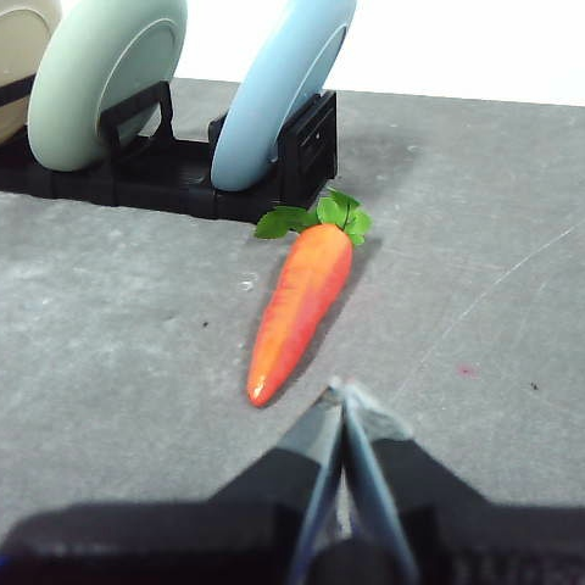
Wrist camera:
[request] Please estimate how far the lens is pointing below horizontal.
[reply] 36°
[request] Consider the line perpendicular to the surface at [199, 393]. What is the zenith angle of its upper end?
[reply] 0°
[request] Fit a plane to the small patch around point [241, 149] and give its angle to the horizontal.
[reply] 64°
